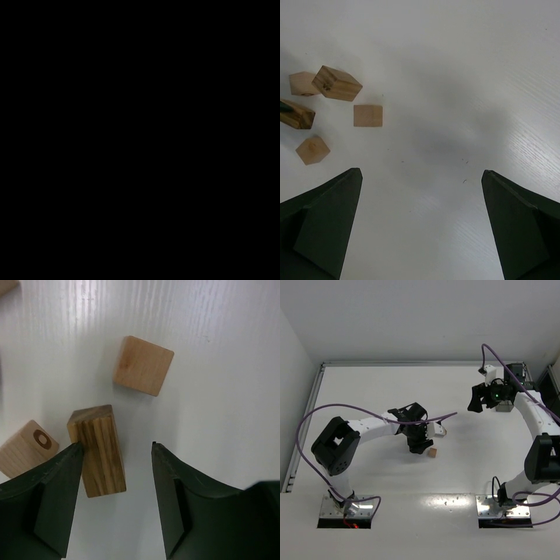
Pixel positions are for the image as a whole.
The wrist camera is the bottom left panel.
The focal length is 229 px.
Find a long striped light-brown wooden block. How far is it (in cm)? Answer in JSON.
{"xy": [96, 452], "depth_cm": 15.4}
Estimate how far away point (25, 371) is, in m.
0.160
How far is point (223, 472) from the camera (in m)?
0.204
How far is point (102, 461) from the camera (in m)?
0.156
